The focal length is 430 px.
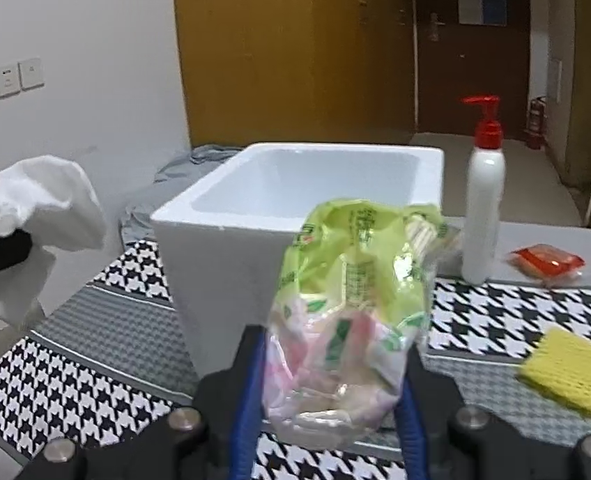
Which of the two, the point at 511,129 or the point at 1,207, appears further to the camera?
the point at 511,129

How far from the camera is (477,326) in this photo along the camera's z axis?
1.235 feet

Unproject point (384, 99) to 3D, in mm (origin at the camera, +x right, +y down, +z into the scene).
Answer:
(537, -862, 2480)

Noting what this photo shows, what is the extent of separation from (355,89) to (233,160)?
1.662 m

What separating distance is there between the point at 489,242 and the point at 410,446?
1.223 ft

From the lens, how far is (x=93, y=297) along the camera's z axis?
1.579 ft

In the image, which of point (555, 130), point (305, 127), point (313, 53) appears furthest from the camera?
point (555, 130)

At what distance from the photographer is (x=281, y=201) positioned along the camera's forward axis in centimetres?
39.9

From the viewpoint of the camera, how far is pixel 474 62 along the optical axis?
10.804ft

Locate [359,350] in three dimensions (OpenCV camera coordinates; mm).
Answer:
(16, 27, 102)

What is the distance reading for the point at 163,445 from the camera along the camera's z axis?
0.237ft

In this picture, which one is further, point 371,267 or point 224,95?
point 224,95

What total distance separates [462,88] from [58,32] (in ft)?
11.015

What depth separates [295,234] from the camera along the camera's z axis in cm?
23.1

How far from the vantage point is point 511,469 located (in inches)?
2.39

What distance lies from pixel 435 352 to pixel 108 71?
4.402ft

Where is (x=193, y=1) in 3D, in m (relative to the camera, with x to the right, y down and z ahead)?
(-0.411, -0.919, 1.439)

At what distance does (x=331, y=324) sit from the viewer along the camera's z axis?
0.354 feet

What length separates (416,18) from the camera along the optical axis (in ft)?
10.860

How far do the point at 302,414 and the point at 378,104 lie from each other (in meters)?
2.411

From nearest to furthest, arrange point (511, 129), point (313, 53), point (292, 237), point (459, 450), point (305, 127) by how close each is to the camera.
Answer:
point (459, 450)
point (292, 237)
point (313, 53)
point (305, 127)
point (511, 129)

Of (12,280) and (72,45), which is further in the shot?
(72,45)

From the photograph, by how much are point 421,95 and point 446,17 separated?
2.537 feet
